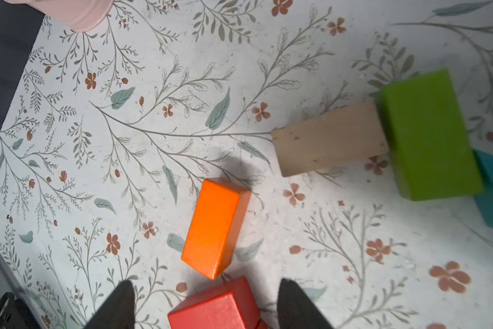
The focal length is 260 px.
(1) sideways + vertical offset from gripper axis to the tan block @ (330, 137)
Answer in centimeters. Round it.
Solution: 7 centimeters to the right and 2 centimeters up
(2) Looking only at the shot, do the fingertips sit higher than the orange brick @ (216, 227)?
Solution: No
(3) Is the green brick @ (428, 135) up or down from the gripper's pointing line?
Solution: Up
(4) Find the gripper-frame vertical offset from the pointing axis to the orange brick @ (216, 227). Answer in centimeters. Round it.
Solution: 4 centimeters down
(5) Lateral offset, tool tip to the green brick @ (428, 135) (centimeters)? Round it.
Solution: 11 centimeters to the right
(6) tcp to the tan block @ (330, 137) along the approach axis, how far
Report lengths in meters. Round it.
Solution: Around 0.08 meters
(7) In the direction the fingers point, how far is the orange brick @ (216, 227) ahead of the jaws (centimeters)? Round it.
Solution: Around 8 centimeters
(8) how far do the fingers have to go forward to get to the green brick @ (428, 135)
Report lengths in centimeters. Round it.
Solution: Around 6 centimeters
